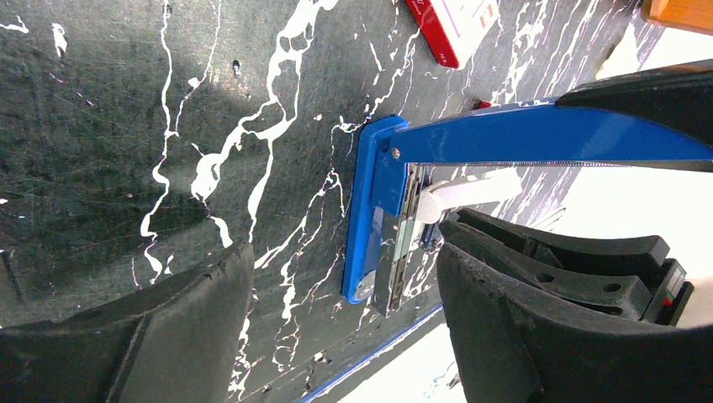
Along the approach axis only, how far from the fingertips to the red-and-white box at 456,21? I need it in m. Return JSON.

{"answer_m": 0.103}

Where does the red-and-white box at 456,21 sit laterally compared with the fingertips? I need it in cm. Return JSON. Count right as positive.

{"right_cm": 5.5}

